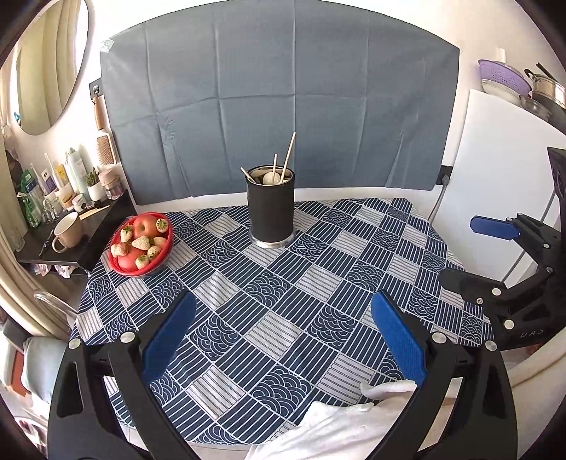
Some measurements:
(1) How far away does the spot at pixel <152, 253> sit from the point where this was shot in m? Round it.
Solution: roughly 0.39m
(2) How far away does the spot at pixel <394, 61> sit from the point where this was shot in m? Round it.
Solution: roughly 0.43m
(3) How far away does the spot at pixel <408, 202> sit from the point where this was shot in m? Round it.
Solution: roughly 0.68m
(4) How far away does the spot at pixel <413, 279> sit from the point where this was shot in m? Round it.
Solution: roughly 0.43m
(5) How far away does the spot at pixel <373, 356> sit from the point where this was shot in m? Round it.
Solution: roughly 0.31m
